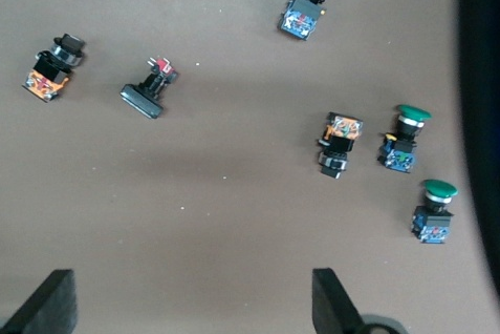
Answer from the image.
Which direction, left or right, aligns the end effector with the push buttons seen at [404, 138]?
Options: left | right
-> right
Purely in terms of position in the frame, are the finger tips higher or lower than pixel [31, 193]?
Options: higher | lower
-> lower
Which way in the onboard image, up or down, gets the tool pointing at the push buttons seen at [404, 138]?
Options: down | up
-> up
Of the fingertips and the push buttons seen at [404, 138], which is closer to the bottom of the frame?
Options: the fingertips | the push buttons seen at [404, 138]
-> the fingertips
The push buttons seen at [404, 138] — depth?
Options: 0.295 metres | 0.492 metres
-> 0.492 metres
